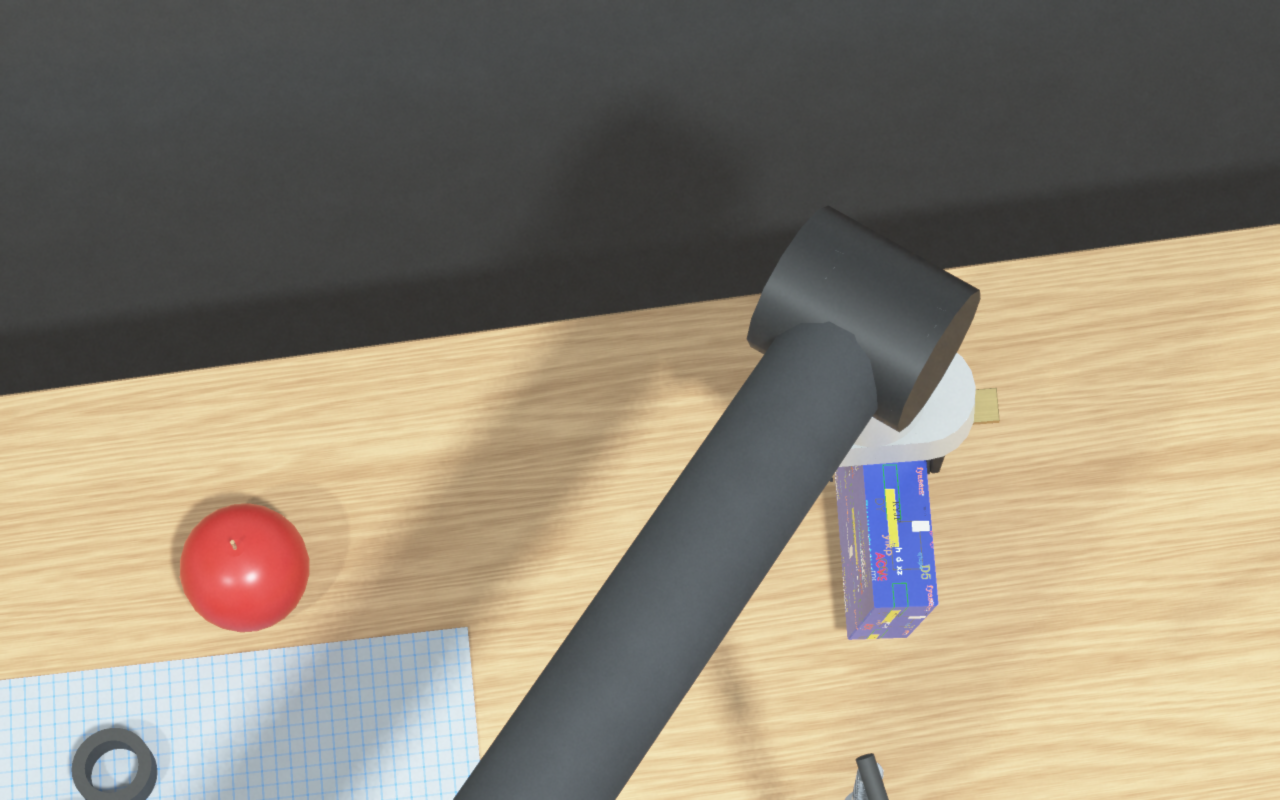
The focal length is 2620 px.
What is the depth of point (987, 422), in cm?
139.3
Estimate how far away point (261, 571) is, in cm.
155.6
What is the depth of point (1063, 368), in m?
1.670
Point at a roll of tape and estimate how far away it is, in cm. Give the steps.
Position in the image: (105, 745)
Edge pixels: (72, 764), (156, 764)
Size in the image = 156 - 72 = 84 px
Actual size ≈ 5.0 cm
Depth = focal length · actual size / size in the image = 2620 · 5.0 / 84 = 156.0 cm
